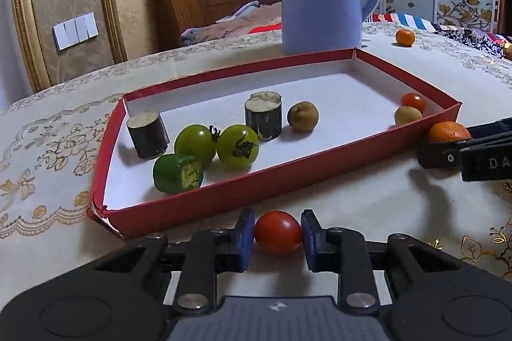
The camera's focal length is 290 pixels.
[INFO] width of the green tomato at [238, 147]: 32 mm
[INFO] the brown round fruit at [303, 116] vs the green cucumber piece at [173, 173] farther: The brown round fruit
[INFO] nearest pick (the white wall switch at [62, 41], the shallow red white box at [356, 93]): The shallow red white box
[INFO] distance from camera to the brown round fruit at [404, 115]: 247 mm
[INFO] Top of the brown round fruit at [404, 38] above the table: 28 mm
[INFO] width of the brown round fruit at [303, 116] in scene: 28 mm
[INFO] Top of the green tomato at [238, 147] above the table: 34 mm
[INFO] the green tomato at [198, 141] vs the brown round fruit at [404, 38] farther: The brown round fruit
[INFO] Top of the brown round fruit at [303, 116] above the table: 27 mm
